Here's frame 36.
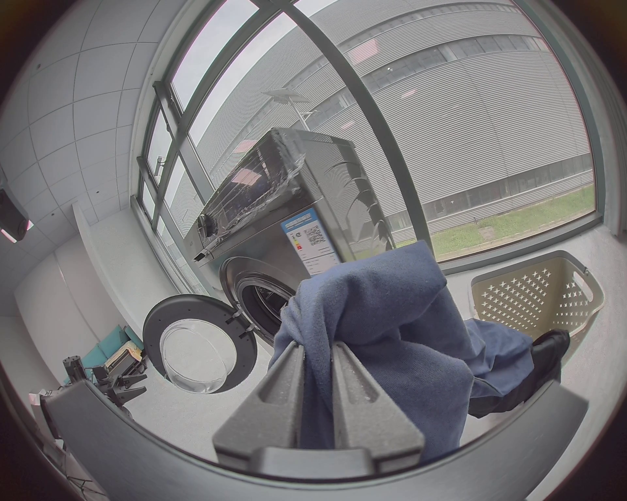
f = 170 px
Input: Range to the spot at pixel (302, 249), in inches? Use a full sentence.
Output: The spot at pixel (302, 249) appears at a camera distance of 10.7 inches.
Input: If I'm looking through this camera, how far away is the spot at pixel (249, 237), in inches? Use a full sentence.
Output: Relative to the camera, the spot at pixel (249, 237) sits at a depth of 12.5 inches.
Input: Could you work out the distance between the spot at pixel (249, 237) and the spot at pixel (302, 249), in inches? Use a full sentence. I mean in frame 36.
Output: distance from the spot at pixel (249, 237) to the spot at pixel (302, 249) is roughly 4.7 inches
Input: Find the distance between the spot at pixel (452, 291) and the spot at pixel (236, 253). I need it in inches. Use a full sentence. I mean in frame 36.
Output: As the crow flies, the spot at pixel (452, 291) to the spot at pixel (236, 253) is 39.9 inches.
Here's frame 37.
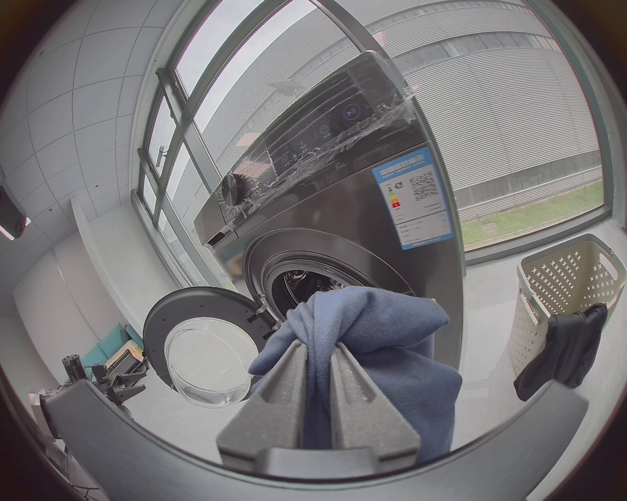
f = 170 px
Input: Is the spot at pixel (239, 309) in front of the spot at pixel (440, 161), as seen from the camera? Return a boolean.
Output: false
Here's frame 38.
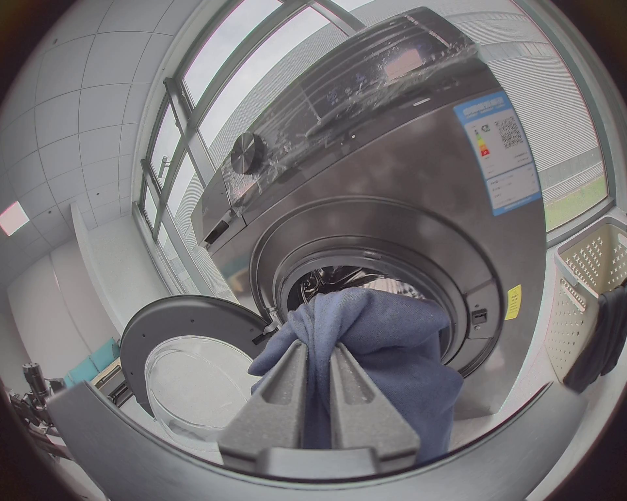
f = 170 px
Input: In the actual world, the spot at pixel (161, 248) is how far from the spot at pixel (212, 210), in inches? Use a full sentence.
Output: Going straight from the spot at pixel (161, 248) to the spot at pixel (212, 210) covers 154.6 inches.
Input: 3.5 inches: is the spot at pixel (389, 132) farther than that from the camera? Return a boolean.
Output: true
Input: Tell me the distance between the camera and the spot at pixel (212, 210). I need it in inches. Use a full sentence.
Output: The scene depth at the spot at pixel (212, 210) is 11.6 inches.
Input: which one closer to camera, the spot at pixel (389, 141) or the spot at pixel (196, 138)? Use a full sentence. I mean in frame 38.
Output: Comparing the spot at pixel (389, 141) with the spot at pixel (196, 138), the nearer to the camera is the spot at pixel (389, 141).
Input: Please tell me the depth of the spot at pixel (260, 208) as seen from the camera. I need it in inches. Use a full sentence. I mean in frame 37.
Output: In camera coordinates, the spot at pixel (260, 208) has a depth of 11.1 inches.
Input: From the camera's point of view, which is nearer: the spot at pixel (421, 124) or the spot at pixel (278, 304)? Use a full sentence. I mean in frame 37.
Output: When the spot at pixel (421, 124) and the spot at pixel (278, 304) are compared by distance to the camera, the closer is the spot at pixel (421, 124).
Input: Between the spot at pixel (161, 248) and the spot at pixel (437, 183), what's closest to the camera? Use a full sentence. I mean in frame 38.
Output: When the spot at pixel (161, 248) and the spot at pixel (437, 183) are compared by distance to the camera, the closer is the spot at pixel (437, 183).
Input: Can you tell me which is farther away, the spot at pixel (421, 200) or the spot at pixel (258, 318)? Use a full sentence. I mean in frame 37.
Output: Of the spot at pixel (421, 200) and the spot at pixel (258, 318), the more remote from the camera is the spot at pixel (258, 318).
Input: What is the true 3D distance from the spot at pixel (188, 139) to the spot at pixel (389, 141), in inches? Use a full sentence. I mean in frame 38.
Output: The actual distance between the spot at pixel (188, 139) and the spot at pixel (389, 141) is close to 72.3 inches.
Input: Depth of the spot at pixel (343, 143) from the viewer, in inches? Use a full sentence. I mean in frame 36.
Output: The spot at pixel (343, 143) has a depth from the camera of 15.9 inches.
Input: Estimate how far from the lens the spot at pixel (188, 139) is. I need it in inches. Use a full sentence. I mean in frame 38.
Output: The scene depth at the spot at pixel (188, 139) is 45.0 inches.
